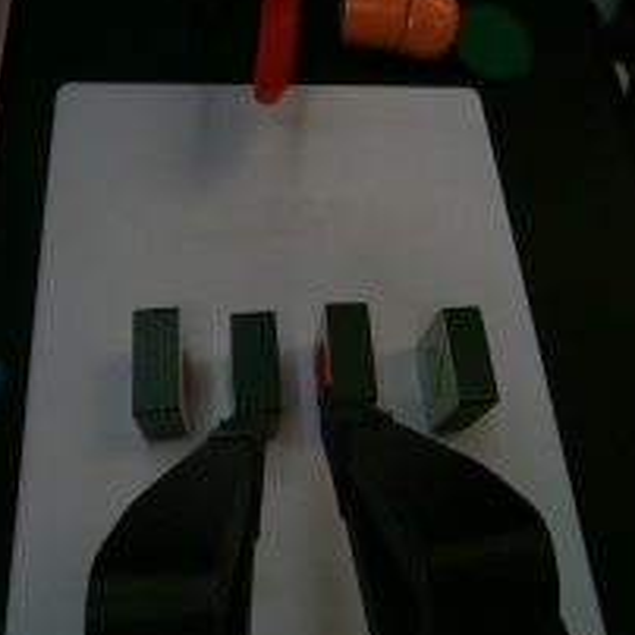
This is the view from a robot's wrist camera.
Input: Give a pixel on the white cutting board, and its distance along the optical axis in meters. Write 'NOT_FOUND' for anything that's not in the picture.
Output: (105, 215), 0.25 m
